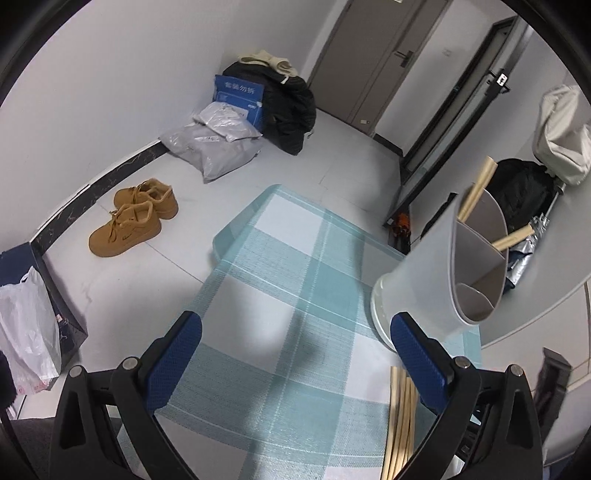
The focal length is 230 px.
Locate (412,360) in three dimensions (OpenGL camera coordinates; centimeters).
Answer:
(4.9, -4.6, -7.9)

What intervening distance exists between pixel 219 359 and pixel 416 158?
2.122 metres

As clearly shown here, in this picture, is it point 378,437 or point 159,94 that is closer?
point 378,437

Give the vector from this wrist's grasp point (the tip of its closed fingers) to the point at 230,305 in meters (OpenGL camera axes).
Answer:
(-0.058, -0.013, -0.066)

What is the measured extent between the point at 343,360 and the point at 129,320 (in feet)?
1.879

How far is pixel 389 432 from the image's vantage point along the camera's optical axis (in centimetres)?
16.5

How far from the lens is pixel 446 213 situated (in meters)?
0.172

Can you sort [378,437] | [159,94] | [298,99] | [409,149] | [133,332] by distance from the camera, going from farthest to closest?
[409,149], [298,99], [159,94], [133,332], [378,437]

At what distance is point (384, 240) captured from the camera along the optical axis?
1.073 metres

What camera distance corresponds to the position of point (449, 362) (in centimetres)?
6.3

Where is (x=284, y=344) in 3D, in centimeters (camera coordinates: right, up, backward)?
(-0.9, -8.4, -19.4)

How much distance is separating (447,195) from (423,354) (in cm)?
107.4

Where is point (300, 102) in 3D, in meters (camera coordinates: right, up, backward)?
(0.025, 0.781, -1.004)

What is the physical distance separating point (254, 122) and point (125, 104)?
0.676m

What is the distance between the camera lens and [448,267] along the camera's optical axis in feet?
0.501

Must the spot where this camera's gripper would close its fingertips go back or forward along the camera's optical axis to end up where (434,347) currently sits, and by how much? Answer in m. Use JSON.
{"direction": "back", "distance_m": 0.058}

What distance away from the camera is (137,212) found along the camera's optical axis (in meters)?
0.586

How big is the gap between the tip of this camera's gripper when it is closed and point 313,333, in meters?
0.094

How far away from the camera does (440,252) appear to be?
0.164 meters

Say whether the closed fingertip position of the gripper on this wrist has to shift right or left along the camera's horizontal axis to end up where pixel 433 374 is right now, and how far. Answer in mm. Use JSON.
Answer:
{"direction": "right", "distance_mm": 50}

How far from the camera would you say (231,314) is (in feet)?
0.630

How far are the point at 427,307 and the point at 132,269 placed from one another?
718 millimetres

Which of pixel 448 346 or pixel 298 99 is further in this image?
pixel 298 99

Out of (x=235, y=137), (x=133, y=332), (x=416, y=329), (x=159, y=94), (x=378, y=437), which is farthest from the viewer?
(x=235, y=137)

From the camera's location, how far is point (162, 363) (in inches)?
2.59

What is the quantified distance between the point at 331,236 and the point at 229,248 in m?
0.138
